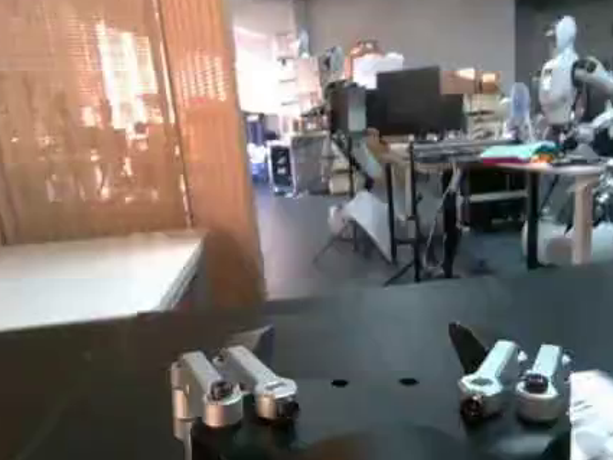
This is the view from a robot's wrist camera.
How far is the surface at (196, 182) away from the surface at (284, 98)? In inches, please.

~233.2 inches

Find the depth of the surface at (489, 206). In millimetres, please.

Roughly 4204 millimetres from the viewpoint.

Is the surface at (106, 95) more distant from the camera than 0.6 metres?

yes

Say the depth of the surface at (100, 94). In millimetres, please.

I'd say 1288 millimetres.

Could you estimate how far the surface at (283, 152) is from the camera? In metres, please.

7.024 metres from the camera.

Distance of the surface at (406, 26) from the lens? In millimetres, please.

Its depth is about 6748 millimetres.

